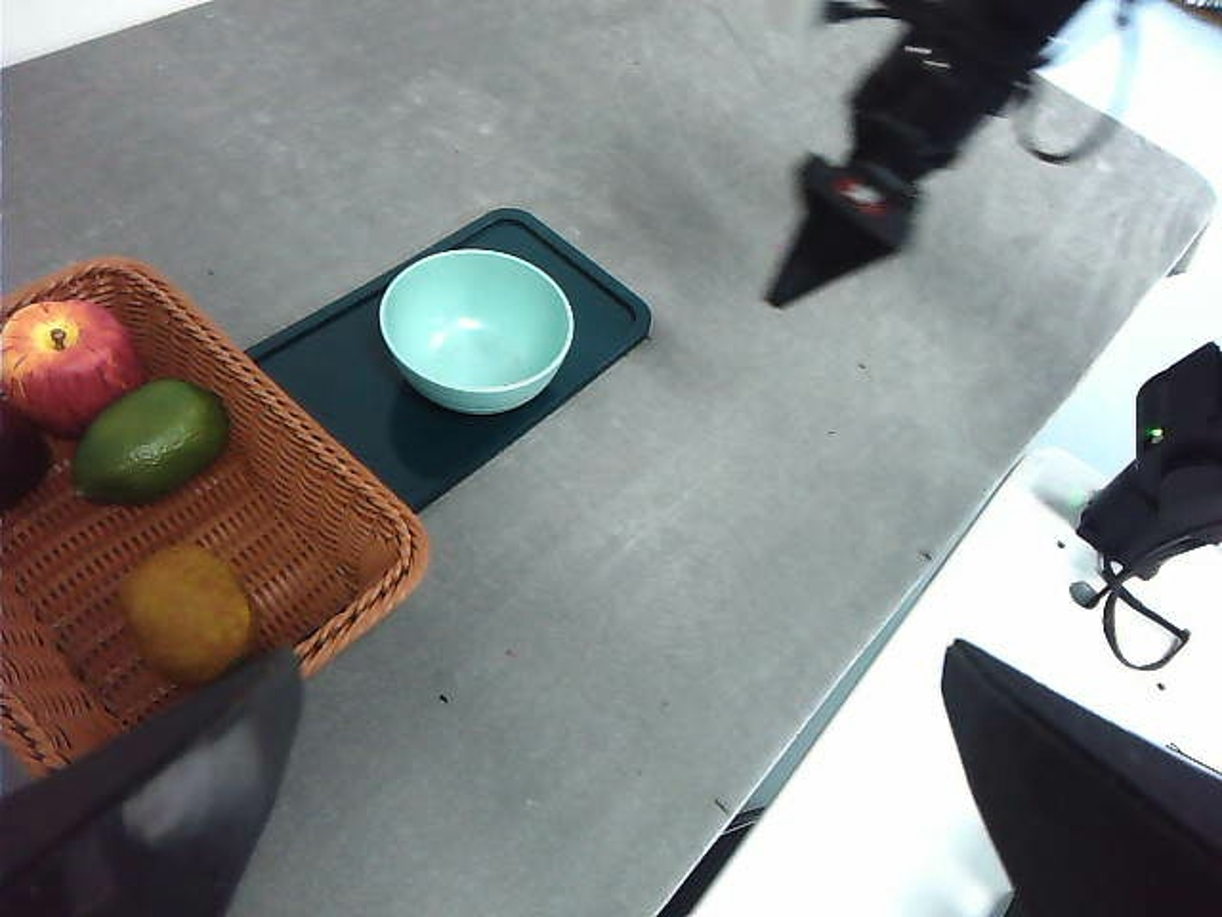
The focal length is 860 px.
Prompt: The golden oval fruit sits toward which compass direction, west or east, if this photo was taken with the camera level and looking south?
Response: east

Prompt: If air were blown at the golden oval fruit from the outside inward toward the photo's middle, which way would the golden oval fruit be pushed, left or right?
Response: right

